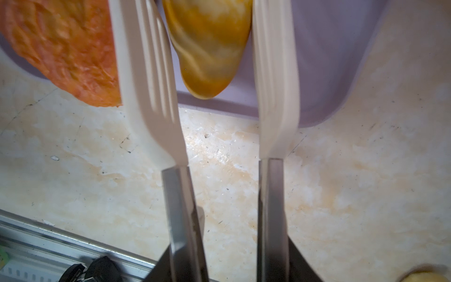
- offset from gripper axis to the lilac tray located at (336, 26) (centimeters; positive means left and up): -8, 10
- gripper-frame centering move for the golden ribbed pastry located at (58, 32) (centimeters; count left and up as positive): 9, 10
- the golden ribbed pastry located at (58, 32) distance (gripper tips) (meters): 0.14
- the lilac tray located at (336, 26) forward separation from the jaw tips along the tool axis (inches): 3
